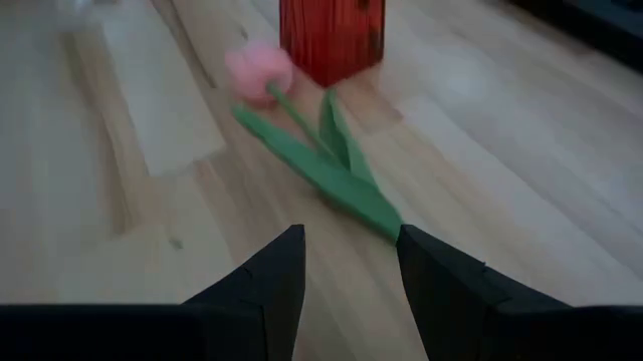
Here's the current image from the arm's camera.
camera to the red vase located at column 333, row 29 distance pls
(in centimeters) 17.8 cm
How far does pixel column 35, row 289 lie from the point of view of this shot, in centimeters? 13.4 cm
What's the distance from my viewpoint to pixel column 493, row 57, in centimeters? 22.0 cm
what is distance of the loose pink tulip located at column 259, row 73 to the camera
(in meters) 0.181 m
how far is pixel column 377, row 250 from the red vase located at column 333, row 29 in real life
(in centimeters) 12.0 cm
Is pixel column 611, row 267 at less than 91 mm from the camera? no
